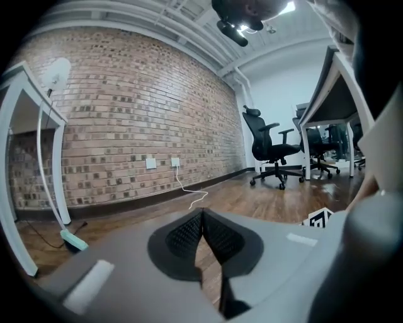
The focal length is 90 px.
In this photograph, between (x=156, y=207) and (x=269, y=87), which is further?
(x=269, y=87)

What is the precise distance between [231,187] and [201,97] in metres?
1.431

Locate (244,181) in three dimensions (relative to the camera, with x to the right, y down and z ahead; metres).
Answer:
(0.668, 0.311, 1.398)

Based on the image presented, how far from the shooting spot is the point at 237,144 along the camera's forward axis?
6.808 ft

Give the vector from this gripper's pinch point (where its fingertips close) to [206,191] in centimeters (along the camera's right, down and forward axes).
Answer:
(5.0, 31.2, 96.9)

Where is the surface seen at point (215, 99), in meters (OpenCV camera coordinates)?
(0.274, -1.176, 1.623)

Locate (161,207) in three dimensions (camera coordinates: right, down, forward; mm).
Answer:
(-350, 403, 741)

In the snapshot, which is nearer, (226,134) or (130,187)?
(130,187)

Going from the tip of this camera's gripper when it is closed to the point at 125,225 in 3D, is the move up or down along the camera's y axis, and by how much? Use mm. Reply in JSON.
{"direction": "down", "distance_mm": 358}

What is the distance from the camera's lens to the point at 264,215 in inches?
18.34

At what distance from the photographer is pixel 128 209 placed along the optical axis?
62.7 centimetres

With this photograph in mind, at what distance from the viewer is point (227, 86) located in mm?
2112

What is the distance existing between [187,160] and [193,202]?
489 millimetres

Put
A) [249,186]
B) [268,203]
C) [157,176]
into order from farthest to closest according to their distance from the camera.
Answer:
[249,186] > [157,176] > [268,203]

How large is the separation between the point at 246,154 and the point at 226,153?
1006mm

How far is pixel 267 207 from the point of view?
1.787 ft

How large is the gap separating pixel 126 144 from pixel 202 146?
90.7 cm

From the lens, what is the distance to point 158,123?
88.4 centimetres

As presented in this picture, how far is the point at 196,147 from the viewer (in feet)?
3.965

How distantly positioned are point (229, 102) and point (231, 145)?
42.65 inches

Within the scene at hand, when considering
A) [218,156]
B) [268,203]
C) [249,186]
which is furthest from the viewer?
[218,156]

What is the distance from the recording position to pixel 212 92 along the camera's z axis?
1.574 m

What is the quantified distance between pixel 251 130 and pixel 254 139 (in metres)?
0.144

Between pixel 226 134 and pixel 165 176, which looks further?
pixel 226 134

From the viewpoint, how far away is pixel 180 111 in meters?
1.074

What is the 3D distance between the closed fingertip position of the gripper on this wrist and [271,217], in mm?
573

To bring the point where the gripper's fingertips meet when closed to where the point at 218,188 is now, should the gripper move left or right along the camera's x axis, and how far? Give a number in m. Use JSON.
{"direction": "right", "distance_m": 0.204}
